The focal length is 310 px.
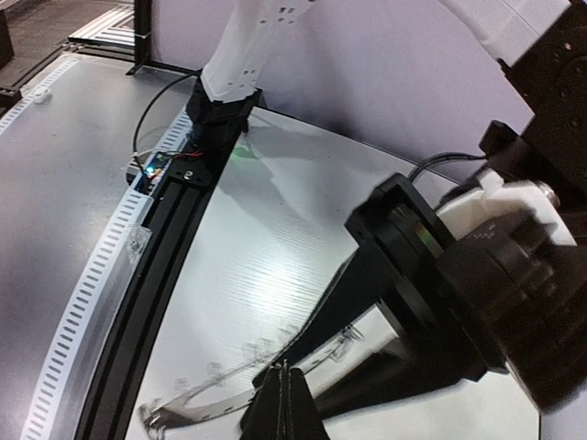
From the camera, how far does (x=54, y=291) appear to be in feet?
1.080

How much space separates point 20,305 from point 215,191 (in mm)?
341

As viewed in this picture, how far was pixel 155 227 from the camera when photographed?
0.423m

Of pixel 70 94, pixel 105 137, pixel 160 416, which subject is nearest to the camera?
pixel 160 416

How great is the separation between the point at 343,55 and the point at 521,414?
768 millimetres

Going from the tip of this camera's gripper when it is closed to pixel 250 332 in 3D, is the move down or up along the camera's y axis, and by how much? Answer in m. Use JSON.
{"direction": "down", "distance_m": 0.090}

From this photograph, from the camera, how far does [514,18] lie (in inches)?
3.80

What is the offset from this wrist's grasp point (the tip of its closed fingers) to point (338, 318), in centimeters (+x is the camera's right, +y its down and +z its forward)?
(2.1, -1.3, 2.6)

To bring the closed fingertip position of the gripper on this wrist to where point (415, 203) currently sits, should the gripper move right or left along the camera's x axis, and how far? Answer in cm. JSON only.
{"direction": "right", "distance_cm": 5.3}

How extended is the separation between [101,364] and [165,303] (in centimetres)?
11.5

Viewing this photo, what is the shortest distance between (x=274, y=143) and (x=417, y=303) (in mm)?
500

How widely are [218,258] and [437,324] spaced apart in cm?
35.1

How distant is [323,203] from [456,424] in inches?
16.93

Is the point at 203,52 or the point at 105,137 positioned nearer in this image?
the point at 105,137

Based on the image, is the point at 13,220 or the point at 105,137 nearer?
the point at 13,220

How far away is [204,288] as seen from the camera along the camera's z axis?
397 mm

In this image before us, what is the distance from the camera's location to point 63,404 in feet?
0.858

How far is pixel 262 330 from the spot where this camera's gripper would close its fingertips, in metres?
0.307

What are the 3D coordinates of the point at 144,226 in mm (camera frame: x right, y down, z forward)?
(-201, 9, 418)

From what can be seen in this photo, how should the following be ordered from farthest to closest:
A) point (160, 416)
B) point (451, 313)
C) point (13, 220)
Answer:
point (13, 220) > point (160, 416) > point (451, 313)

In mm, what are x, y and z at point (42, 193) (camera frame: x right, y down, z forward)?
(-383, -42, 393)

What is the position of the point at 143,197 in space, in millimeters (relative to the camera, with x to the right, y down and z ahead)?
(-214, -35, 443)

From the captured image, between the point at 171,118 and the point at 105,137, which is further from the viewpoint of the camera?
the point at 171,118

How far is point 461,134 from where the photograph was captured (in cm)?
61.5

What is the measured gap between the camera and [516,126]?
0.557 meters

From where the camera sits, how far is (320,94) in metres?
0.625

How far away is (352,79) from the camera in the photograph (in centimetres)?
57.9
